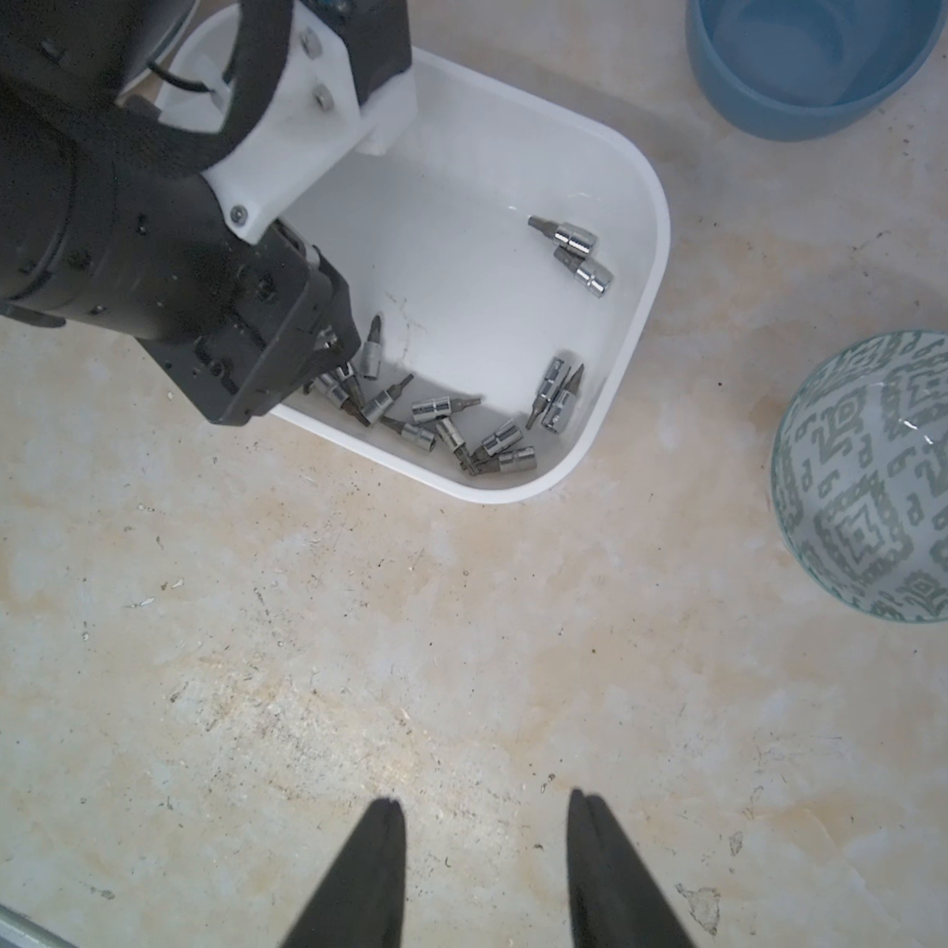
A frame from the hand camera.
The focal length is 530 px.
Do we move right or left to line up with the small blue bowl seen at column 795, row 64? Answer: Right.
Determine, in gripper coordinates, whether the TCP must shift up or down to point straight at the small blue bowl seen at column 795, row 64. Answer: Up.
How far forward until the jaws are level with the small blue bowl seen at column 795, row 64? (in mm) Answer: ~292 mm.
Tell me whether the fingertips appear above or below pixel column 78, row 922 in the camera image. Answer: Above.
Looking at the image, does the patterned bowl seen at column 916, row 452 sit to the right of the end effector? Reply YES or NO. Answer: YES.
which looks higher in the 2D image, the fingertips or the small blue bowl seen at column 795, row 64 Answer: The small blue bowl seen at column 795, row 64.
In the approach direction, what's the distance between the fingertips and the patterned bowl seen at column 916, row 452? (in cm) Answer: ~18.8 cm.
